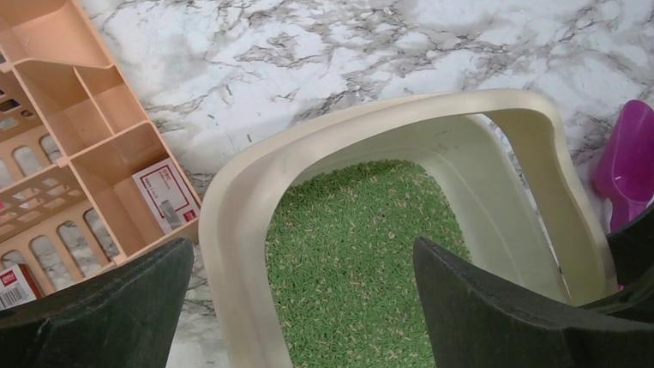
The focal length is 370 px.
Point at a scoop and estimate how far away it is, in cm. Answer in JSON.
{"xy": [625, 174], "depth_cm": 42.2}
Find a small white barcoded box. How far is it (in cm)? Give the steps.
Pixel: (158, 180)
Opposite edges: (147, 205), (186, 184)
Span in pixels = √((186 − 147)² + (205 − 184)²) = 44 px
True span ≈ 3.9 cm
Depth = focal length × true span / span in pixels = 370 × 3.9 / 44 = 32.8 cm
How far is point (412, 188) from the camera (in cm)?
39.3
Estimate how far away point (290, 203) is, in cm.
36.0
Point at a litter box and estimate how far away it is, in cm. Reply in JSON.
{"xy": [438, 138], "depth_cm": 38.0}
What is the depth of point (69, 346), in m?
0.075
